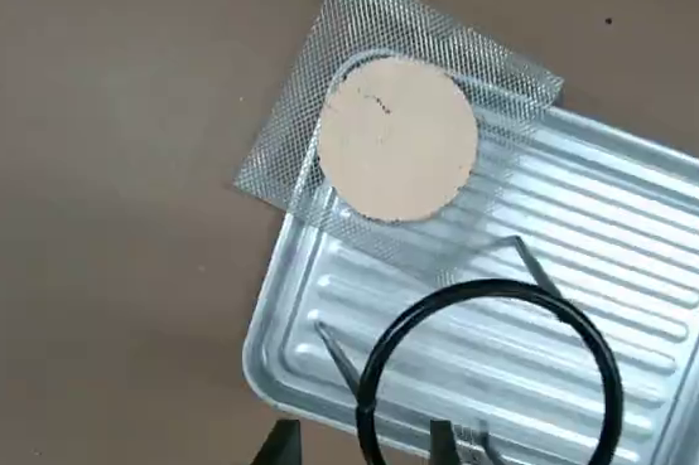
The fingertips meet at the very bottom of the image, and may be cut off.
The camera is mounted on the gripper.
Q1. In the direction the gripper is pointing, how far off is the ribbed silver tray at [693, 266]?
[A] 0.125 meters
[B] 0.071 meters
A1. [A]

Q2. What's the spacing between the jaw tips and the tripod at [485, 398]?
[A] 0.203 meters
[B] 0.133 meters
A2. [B]

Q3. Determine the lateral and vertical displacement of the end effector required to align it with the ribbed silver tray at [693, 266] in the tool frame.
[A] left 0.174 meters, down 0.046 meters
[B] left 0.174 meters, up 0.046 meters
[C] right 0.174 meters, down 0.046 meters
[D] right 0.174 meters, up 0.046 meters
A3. [D]

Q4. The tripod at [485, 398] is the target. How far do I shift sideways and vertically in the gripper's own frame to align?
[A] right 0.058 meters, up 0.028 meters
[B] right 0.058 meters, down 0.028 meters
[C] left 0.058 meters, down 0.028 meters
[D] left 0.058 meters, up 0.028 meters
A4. [B]

